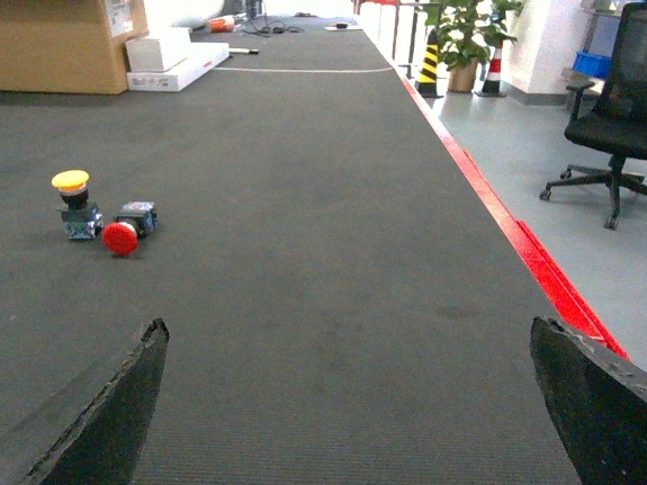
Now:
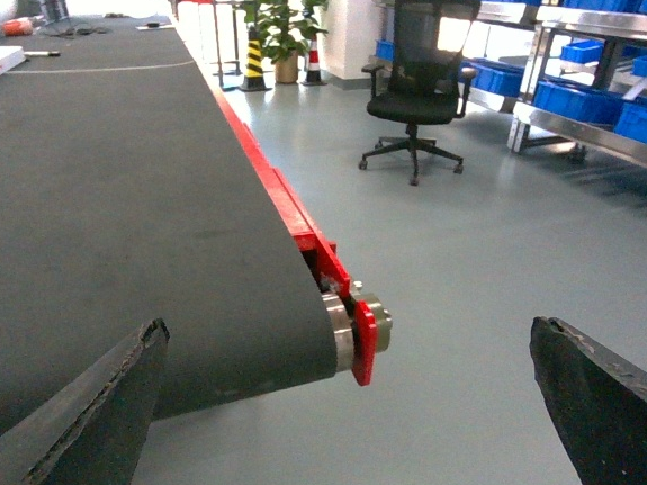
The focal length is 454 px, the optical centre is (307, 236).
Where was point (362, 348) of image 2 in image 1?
out of view
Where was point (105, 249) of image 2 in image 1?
[330, 307]
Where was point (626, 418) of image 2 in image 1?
on the gripper
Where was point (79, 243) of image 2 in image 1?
[299, 292]
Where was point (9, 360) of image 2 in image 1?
[234, 462]
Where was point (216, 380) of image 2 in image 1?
out of view
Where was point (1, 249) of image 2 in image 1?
[218, 283]
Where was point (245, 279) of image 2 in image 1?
[524, 403]
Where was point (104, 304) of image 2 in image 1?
[339, 398]
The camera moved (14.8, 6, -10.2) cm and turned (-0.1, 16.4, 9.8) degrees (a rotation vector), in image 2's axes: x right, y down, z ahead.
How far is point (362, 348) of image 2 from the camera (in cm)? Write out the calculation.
In image 1: out of view, so can't triangulate
Depth ≈ 44.9 cm
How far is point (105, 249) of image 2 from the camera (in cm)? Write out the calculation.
In image 1: (330, 307)
Lens distortion: small
Without the rotation = (330, 307) rotated by (0.1, -16.4, -9.8) degrees = (211, 314)
Shift in x = 211 − 105 = 106 px
Pixels from centre = 211 − 307 = -96 px
Depth = (focal length × move right − pixels from centre × move ahead) ÷ shift = (454 × 14.8 − (-96) × (-10.2)) ÷ 106 = (6719.2 − 979.2) ÷ 106 = 5740 ÷ 106 = 54.2 cm
